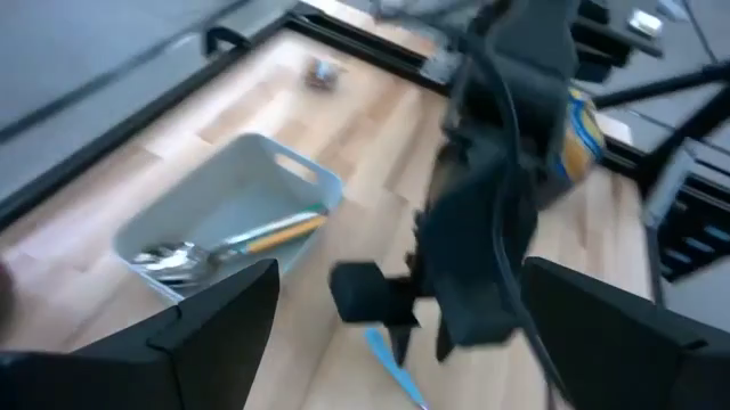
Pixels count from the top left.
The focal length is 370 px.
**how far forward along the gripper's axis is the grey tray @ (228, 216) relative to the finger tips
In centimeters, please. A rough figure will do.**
31

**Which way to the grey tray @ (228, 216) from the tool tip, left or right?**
left

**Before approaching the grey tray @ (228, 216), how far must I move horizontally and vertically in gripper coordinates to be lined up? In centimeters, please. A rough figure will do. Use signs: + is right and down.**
[-18, 10]

